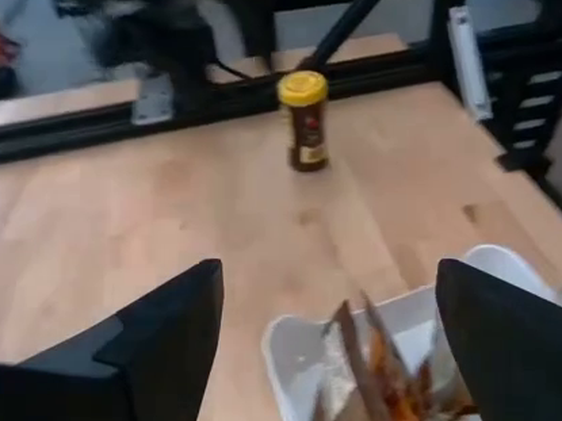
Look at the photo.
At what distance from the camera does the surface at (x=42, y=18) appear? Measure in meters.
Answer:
3.229
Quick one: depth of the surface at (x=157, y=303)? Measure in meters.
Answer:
0.079
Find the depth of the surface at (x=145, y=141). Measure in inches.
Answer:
23.7
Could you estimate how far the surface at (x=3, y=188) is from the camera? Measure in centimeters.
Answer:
56.1
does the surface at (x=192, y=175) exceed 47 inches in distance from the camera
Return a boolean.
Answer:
false
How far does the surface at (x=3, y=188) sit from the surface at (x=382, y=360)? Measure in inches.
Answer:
21.1
